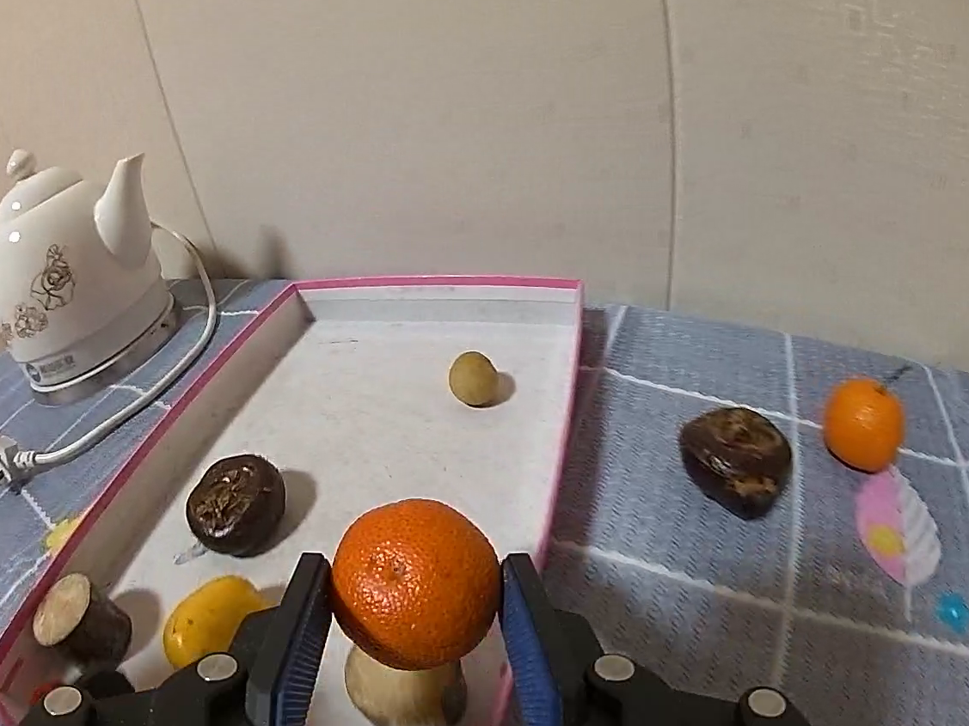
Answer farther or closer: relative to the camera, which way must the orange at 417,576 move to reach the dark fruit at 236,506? farther
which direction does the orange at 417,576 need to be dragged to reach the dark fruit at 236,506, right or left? left
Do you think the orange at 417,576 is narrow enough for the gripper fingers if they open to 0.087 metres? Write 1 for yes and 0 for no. 1
